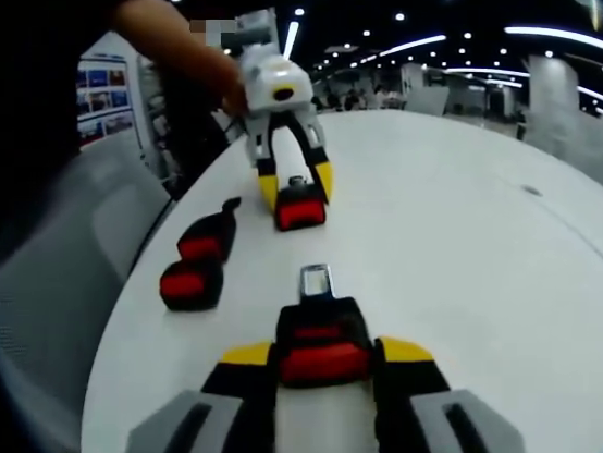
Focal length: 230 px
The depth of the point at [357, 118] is 1088 mm.
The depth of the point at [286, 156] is 535 mm.
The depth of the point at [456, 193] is 259 mm.
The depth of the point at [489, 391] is 67 mm.
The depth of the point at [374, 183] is 314 mm.
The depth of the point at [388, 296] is 146 mm.
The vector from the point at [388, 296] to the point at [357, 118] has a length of 1151 mm.
